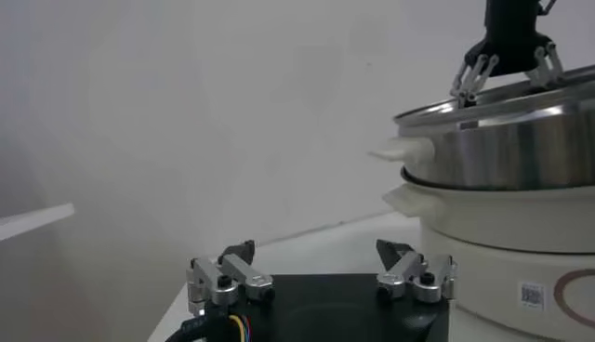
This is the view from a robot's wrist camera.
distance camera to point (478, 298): 295 millimetres.
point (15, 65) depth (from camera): 617 millimetres.
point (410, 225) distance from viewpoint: 587 millimetres.
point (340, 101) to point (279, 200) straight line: 251 millimetres.
